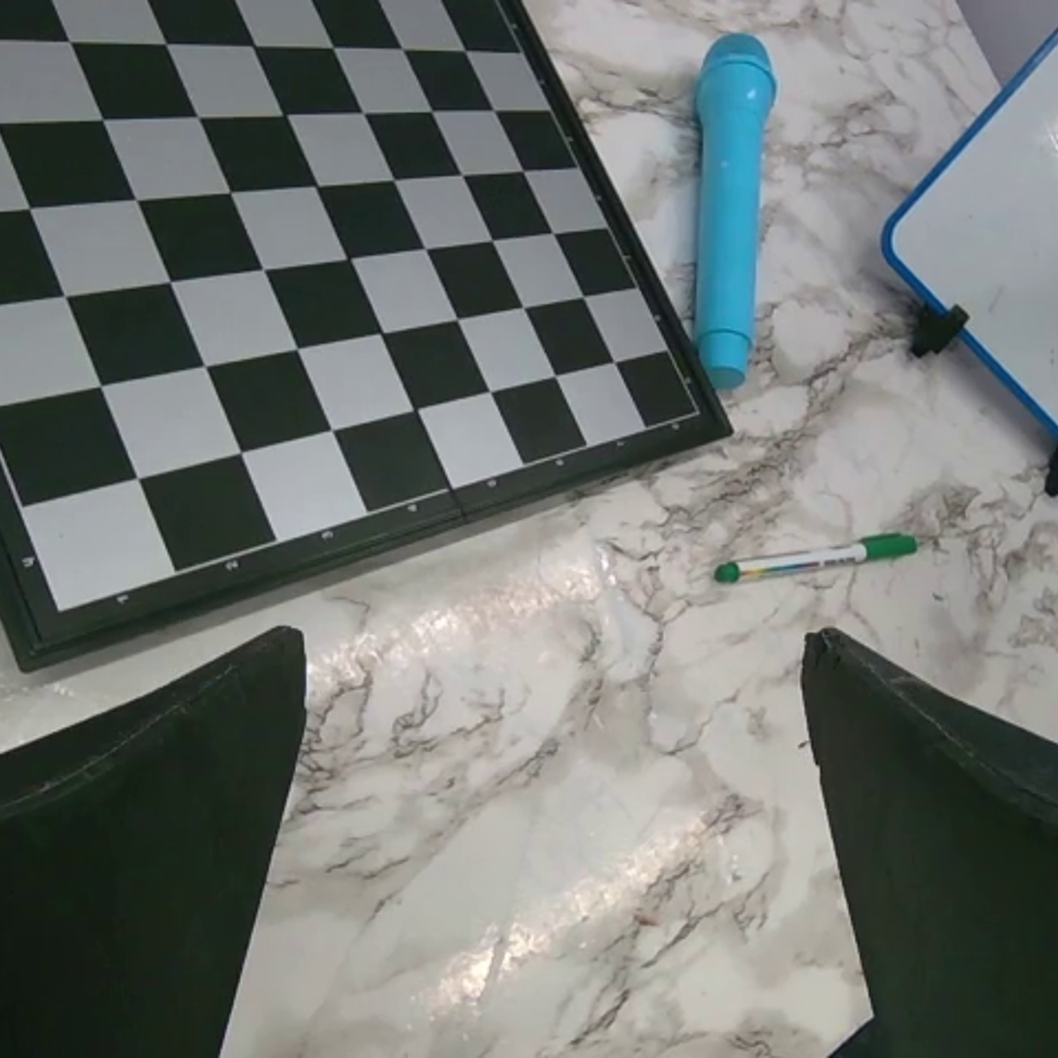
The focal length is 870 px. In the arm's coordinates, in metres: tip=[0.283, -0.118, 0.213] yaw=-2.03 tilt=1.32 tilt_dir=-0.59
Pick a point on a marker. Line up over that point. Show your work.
Marker: at (891, 545)
Where the gripper would land: (318, 786)
Gap right in the picture ≈ 0.294 m
Gap up in the picture ≈ 0.149 m
Picture right, in the arm's axes = (cos(yaw), sin(yaw)) = (cos(-2.03), sin(-2.03)) = (-0.443, -0.896)
Picture up, in the arm's axes = (-sin(yaw), cos(yaw)) = (0.896, -0.443)
Move = gap right × picture right + gap up × picture up = 0.294 × (-0.443, -0.896) + 0.149 × (0.896, -0.443) = (0.003, -0.329) m
Target = tip + move = (0.283, -0.118) + (0.003, -0.329) = (0.286, -0.447) m
Distance to move = √(0.003² + (-0.329)²) = 0.329 m
Already lined up (within 0.02 m)? 0.329 ≥ 0.02, so no
